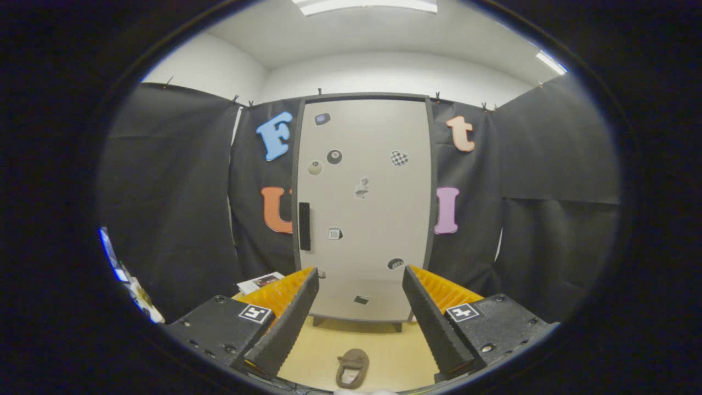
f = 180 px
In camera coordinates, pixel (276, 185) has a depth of 111.8 centimetres.
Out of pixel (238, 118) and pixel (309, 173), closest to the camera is pixel (309, 173).
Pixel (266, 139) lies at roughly 112.4 centimetres from the camera.
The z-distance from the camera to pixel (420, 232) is 48.2 centimetres.
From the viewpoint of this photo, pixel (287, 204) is 110.3 centimetres away.
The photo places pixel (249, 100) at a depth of 115.5 centimetres.
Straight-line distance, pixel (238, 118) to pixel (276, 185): 84.0 centimetres.
